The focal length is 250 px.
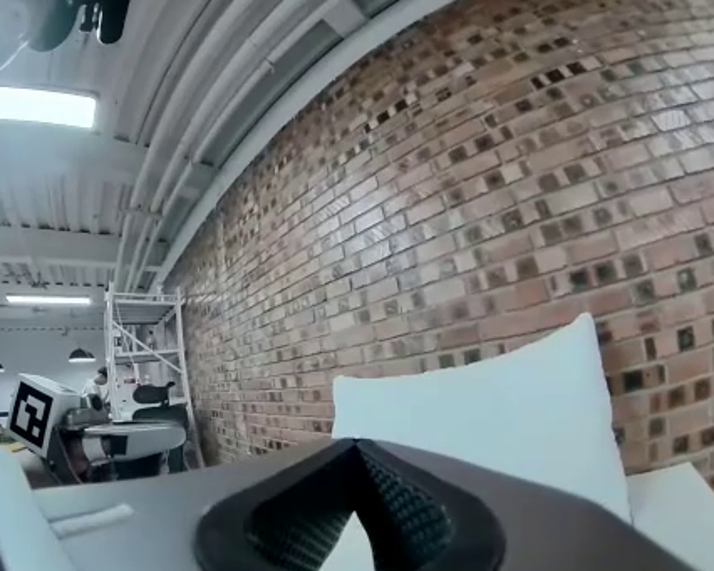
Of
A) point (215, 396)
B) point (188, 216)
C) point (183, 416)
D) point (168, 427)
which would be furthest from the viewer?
point (188, 216)

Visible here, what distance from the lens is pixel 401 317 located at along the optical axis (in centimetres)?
72.0

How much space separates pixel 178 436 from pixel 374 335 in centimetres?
62.2

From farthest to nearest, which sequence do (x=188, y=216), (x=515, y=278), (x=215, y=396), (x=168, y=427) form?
(x=188, y=216), (x=215, y=396), (x=515, y=278), (x=168, y=427)

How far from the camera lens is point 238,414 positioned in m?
1.26

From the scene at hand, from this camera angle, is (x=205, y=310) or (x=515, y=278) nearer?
(x=515, y=278)

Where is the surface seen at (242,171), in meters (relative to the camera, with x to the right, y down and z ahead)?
(-0.718, -0.734, 1.482)

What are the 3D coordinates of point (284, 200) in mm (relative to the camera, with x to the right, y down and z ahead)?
(-337, -403, 1146)

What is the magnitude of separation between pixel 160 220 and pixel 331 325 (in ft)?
6.77

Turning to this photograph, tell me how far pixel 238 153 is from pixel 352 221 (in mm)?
1243

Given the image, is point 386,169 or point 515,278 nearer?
point 515,278

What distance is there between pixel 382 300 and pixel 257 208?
0.93m

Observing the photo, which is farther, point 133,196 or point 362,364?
point 133,196

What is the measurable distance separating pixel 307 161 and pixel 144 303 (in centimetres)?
186.4

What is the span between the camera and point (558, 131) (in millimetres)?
497

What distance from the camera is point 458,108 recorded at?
0.67 m

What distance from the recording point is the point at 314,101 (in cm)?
111.1

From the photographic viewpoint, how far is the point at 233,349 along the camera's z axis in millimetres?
1329

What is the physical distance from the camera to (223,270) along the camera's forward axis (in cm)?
148.9

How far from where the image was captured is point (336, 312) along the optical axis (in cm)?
87.5

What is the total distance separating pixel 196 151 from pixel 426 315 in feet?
5.51

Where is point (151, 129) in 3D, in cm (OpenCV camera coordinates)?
(-155.6, -125.0, 150.2)

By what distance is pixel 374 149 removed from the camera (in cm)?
84.8
